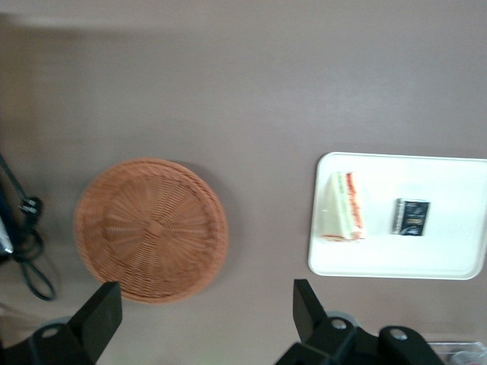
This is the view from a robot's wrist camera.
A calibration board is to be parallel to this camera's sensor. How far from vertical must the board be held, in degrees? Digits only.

80

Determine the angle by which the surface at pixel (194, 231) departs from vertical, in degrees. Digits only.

90

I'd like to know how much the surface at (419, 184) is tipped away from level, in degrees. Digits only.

0

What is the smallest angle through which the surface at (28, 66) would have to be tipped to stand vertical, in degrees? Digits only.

90

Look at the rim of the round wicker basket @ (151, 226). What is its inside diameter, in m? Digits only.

0.27

